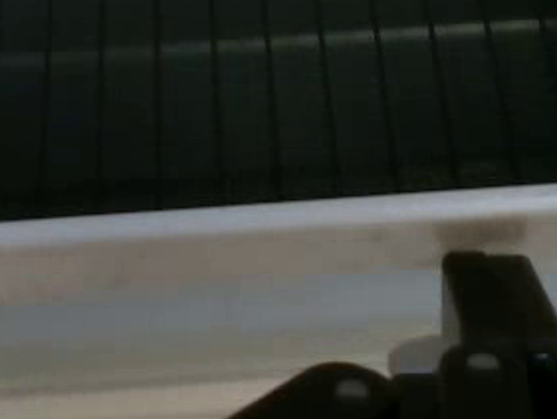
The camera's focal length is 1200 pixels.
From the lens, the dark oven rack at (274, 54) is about 0.50 metres away.
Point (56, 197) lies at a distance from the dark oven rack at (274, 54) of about 0.11 metres.
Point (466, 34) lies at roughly 0.50 metres from the camera.
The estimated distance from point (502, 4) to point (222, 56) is 0.12 metres.
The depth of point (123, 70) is 0.49 metres.
